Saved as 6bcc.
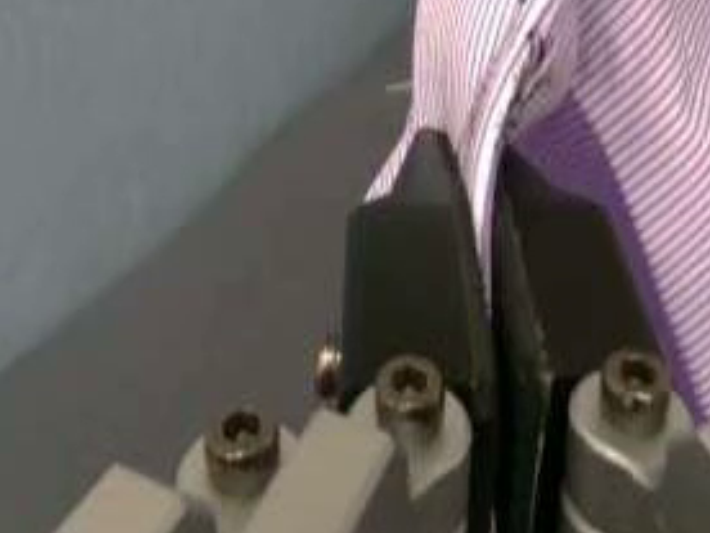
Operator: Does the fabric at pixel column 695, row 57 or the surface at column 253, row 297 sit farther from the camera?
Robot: I think the surface at column 253, row 297.
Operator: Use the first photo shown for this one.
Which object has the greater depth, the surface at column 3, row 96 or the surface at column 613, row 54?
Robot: It's the surface at column 3, row 96.
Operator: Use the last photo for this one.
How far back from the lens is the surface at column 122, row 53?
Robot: 44.0 centimetres.
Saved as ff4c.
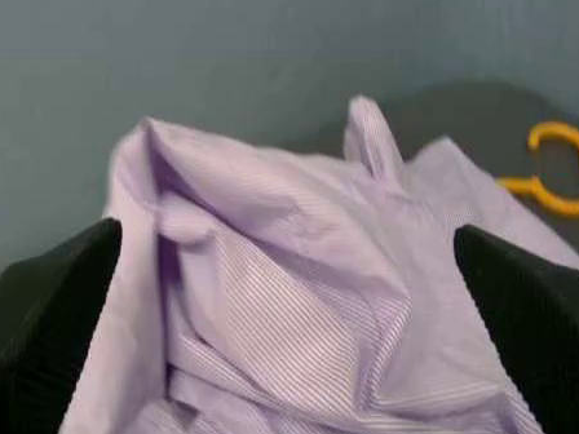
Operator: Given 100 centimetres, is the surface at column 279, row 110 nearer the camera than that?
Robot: yes
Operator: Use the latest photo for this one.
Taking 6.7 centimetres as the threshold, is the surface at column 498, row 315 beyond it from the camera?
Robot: yes
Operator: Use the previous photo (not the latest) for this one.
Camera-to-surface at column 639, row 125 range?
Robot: Estimated at 16.1 centimetres.
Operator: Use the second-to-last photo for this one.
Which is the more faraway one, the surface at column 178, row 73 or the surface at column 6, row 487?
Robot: Looks like the surface at column 178, row 73.
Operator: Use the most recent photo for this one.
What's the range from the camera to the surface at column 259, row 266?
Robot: Around 25.1 centimetres.
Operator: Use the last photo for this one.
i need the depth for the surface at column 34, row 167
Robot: Looks like 43.4 centimetres.
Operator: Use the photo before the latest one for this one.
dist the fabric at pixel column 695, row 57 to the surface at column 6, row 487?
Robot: That's roughly 35.0 centimetres.
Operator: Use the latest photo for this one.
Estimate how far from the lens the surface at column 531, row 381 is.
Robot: Estimated at 9.7 centimetres.
